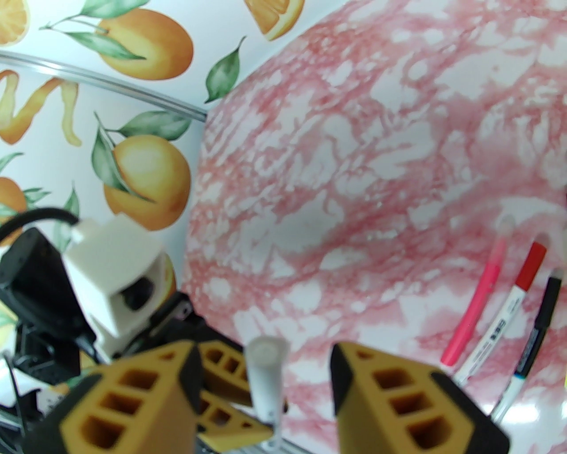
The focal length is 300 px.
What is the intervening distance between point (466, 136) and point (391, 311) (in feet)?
0.61

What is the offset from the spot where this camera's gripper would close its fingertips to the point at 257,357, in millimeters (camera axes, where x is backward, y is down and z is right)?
(-10, 4, -5)

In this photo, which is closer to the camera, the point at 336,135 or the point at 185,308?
the point at 185,308

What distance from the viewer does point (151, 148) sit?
2.606 feet

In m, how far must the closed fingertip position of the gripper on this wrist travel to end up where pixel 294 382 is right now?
0.30

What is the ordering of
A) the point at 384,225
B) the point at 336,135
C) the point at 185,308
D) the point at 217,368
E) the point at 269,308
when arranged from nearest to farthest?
the point at 217,368 < the point at 185,308 < the point at 384,225 < the point at 336,135 < the point at 269,308

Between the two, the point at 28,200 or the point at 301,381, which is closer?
the point at 301,381

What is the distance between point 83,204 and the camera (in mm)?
663

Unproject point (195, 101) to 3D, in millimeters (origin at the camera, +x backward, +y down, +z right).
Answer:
(-833, -339, -215)

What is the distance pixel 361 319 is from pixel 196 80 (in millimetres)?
710

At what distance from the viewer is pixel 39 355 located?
0.548 ft

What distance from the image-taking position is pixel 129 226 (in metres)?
0.12

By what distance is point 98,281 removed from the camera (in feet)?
0.33

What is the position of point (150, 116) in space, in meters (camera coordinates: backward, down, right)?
(-0.802, -0.291, -0.344)

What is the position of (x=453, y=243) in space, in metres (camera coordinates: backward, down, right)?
(-0.224, 0.026, 0.168)

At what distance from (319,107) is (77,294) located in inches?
15.78

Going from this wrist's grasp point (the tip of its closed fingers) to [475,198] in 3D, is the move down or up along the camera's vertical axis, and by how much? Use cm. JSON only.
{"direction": "up", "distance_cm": 6.2}

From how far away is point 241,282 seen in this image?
19.33 inches

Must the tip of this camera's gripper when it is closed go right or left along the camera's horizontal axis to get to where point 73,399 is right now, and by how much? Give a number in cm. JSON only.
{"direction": "left", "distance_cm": 4.8}

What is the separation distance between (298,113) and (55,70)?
72.2 cm

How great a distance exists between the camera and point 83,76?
25.61 inches

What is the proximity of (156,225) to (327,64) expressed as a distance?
60.1 centimetres

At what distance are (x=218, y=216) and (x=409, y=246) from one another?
1.381ft

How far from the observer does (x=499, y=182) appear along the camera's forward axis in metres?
0.19

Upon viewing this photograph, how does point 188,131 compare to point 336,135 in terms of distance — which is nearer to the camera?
point 336,135

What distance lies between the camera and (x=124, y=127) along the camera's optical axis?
74.9cm

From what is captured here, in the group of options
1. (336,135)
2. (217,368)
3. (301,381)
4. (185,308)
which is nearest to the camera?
(217,368)
